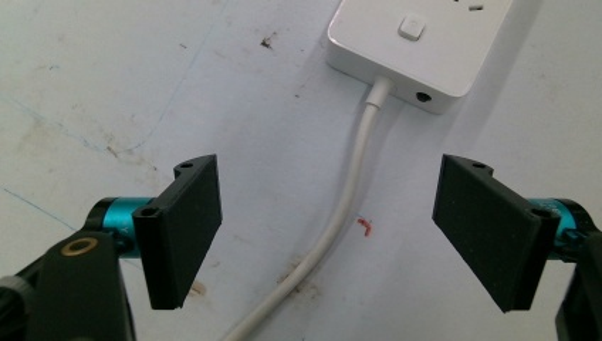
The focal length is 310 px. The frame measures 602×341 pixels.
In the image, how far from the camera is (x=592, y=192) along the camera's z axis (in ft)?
0.594

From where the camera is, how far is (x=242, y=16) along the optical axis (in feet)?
0.693

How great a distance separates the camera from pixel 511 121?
0.620 ft

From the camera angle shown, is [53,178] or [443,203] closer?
[443,203]

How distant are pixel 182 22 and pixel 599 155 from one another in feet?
0.919

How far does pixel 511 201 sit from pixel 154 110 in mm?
207

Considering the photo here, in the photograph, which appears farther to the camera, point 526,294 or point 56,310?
point 526,294

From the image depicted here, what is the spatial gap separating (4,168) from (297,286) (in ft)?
0.705

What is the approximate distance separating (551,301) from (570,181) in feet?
0.234

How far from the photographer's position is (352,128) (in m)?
0.196

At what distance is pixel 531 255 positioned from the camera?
0.070m

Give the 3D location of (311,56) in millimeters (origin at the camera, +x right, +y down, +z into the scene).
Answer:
(7, -76, 204)

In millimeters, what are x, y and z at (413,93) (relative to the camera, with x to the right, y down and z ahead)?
(66, -45, 179)

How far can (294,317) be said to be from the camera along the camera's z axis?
184 mm

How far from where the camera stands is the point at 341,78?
0.200 m

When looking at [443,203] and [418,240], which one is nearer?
[443,203]

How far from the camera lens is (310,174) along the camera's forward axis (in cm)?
19.4
